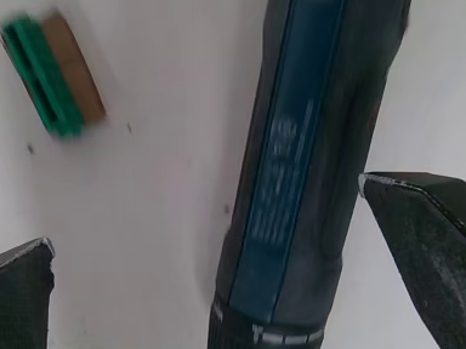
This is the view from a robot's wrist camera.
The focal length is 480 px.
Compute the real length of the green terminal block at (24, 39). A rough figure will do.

4cm

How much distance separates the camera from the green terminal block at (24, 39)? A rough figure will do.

15cm

